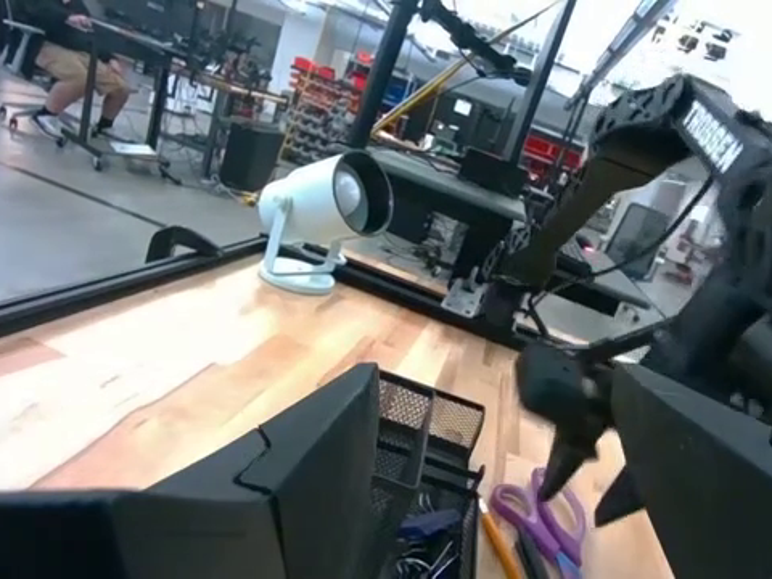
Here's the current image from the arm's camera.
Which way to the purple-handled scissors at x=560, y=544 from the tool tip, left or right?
right
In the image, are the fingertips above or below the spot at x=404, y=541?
above
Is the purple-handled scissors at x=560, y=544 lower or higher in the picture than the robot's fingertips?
lower
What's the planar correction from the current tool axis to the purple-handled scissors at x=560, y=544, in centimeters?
right by 6.9, then down by 24.8
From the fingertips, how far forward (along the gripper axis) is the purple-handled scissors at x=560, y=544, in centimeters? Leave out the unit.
20.0
